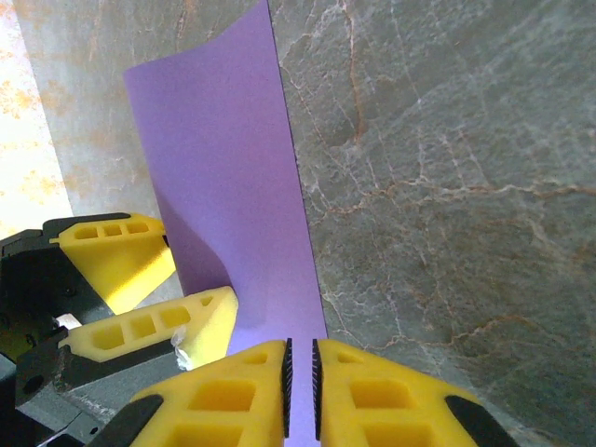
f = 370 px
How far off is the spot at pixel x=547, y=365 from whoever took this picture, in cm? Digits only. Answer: 7.3
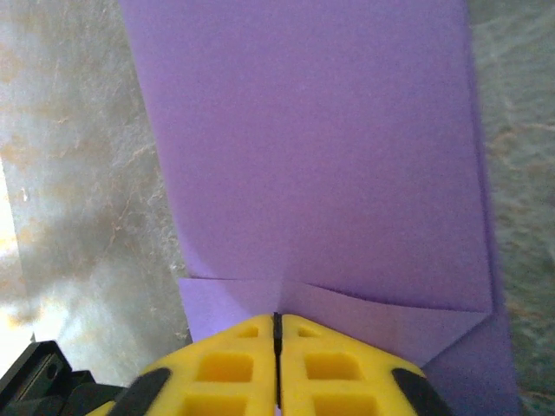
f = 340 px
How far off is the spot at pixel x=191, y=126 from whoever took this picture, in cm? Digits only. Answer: 11.4
